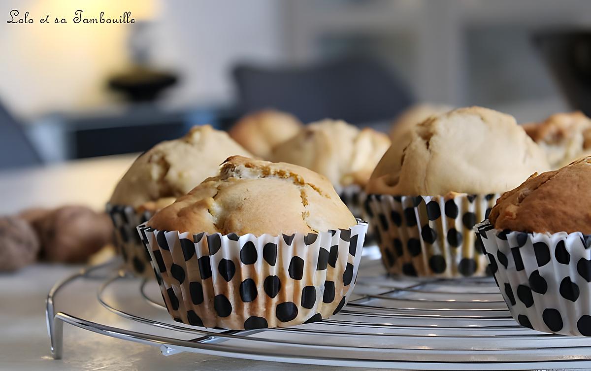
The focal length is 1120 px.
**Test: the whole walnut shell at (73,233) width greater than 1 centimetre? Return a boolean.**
true

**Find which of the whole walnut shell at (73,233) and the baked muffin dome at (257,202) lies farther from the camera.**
the whole walnut shell

